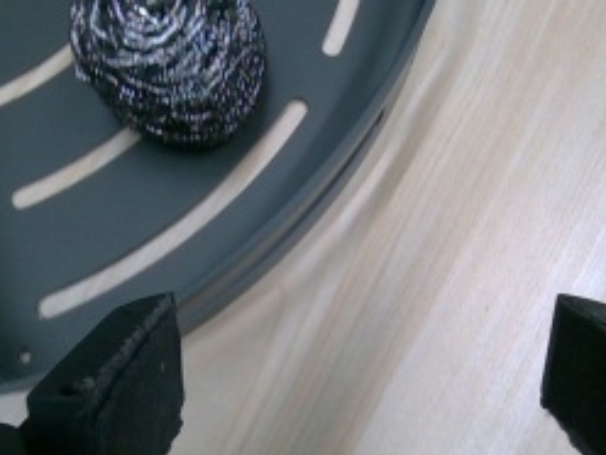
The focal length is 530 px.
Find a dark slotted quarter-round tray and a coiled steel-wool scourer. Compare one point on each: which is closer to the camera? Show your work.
Dark slotted quarter-round tray: pixel (37, 218), depth ≈ 18.5 cm
Coiled steel-wool scourer: pixel (172, 59), depth ≈ 15.3 cm
Depths: 15.3 < 18.5
Closer to the camera: coiled steel-wool scourer
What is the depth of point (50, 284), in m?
0.181
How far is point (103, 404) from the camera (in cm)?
6.9
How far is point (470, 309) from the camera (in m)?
0.184
